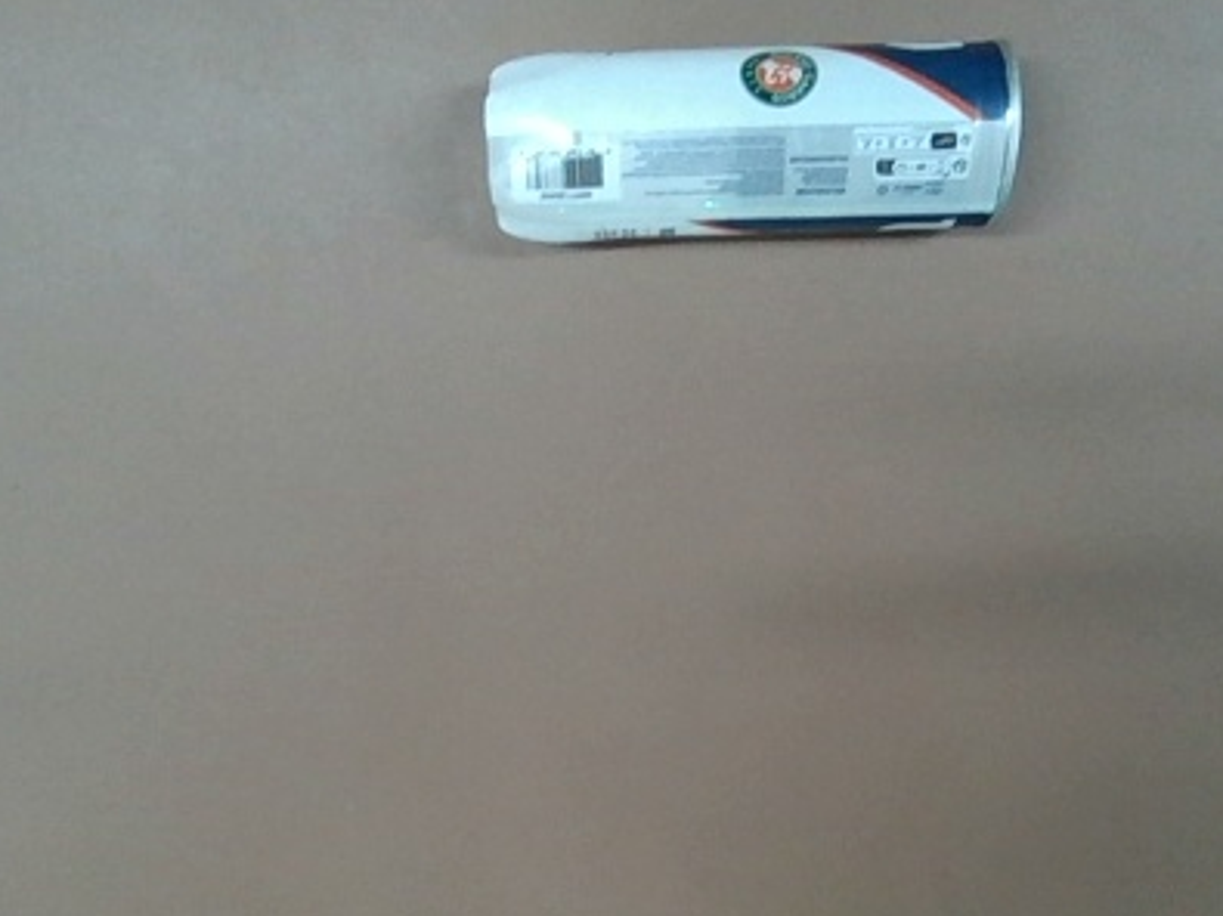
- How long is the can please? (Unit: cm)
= 20.8
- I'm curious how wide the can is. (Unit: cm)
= 7.1
